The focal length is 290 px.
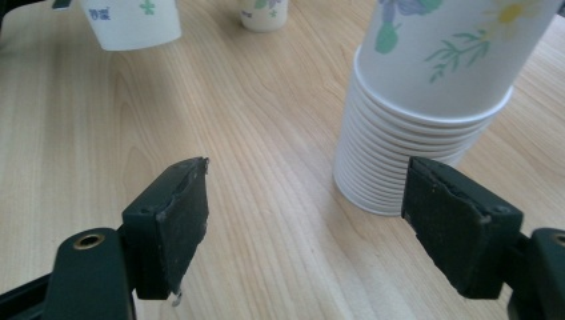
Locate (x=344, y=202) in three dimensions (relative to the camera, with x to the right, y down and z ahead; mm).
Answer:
(44, 30, 205)

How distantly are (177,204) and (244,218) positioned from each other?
0.426 feet

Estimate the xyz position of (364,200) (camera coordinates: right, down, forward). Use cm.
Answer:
(5.4, 2.7, 19.0)

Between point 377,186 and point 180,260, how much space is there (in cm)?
12.7

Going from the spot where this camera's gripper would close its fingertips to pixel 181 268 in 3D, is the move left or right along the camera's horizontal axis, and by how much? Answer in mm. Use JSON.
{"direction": "left", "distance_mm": 36}

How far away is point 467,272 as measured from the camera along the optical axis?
70 millimetres

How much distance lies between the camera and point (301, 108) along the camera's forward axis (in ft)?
0.847

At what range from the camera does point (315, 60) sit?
0.296 metres

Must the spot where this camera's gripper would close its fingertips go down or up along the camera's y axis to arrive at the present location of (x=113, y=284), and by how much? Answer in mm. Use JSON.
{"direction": "down", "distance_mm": 16}

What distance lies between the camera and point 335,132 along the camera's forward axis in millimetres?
241

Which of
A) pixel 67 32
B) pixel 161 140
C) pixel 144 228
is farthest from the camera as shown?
pixel 67 32

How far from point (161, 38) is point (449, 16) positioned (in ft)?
0.538

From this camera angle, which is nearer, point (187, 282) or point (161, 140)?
point (187, 282)

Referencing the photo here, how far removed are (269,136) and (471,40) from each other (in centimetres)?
16.4

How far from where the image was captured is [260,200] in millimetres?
208

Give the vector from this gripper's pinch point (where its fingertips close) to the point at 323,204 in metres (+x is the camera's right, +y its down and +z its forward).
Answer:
(0.020, 0.025, 0.092)

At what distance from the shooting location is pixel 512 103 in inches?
9.91

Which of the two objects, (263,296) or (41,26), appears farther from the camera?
(41,26)

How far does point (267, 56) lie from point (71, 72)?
0.205 metres

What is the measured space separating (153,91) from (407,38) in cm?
24.3

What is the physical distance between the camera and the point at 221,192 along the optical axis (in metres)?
0.213

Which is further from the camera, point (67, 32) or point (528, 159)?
point (67, 32)

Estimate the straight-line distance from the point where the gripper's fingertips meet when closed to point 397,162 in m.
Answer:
0.062

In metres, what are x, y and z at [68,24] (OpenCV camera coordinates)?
(-0.262, -0.166, 0.353)

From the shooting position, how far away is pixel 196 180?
89 mm

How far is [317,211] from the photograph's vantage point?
0.662 ft

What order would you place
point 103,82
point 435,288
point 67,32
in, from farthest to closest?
point 67,32 > point 103,82 > point 435,288
